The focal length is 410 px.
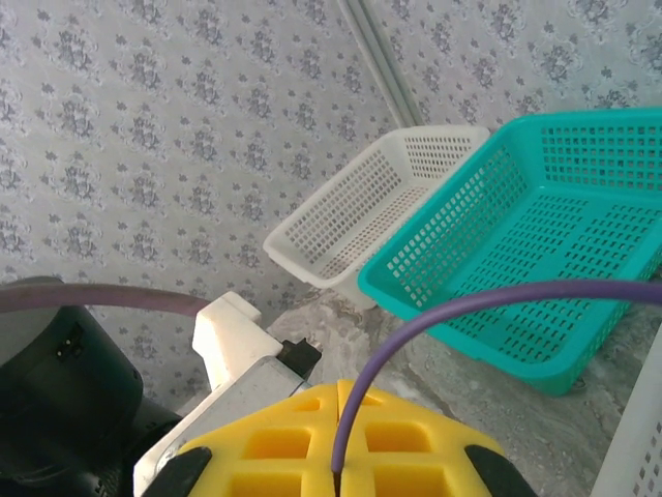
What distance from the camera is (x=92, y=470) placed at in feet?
0.523

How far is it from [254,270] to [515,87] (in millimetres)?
514

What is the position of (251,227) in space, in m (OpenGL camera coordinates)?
(-0.142, 0.038, -0.713)

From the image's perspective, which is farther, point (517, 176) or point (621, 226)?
point (517, 176)

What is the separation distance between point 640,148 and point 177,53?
619 mm

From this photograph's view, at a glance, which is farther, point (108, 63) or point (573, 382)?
point (108, 63)

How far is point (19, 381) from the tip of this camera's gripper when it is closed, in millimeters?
113

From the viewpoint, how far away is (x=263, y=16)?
2.073ft

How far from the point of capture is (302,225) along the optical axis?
0.735 metres

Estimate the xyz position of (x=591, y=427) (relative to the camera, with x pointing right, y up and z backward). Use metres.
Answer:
(0.224, -0.154, -0.346)

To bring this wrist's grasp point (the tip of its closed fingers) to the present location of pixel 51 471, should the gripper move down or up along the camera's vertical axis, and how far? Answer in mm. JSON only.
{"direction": "down", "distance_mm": 48}

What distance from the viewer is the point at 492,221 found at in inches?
22.46

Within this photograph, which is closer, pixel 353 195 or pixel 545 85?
pixel 545 85

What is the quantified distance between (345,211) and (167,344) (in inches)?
15.59

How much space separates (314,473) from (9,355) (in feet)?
0.432

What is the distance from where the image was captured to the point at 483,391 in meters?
0.419

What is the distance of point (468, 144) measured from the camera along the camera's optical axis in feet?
2.100

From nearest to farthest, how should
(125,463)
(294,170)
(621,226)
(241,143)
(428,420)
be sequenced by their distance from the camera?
(428,420), (125,463), (621,226), (241,143), (294,170)

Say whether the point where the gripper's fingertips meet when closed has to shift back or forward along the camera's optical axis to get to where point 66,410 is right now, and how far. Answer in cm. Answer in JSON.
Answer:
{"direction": "forward", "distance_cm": 5.1}

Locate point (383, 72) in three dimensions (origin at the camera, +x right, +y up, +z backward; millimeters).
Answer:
(94, 326, -745)

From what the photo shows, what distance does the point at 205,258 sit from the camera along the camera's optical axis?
2.247 ft

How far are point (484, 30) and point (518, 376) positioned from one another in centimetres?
47.4

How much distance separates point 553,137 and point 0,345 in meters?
0.603

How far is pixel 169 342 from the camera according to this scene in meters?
0.692

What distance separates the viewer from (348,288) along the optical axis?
0.531 m

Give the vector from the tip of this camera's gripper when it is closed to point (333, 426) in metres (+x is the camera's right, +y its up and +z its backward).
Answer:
(-0.001, 0.005, 0.023)

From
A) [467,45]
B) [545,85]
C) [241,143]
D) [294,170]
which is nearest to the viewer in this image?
[545,85]
